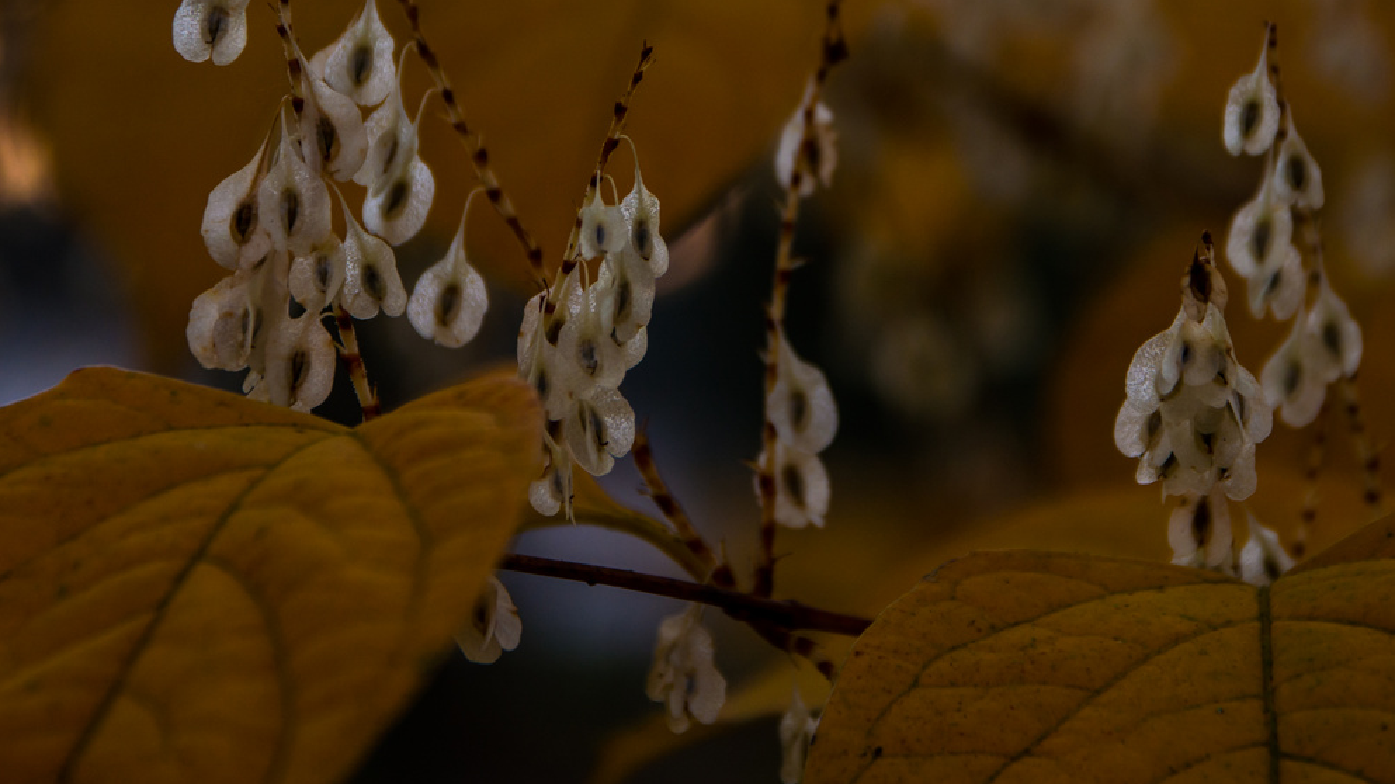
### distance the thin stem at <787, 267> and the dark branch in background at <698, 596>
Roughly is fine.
27 millimetres.

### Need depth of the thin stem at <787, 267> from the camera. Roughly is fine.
152 millimetres.

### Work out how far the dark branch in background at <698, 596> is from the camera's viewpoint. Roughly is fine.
142 millimetres.

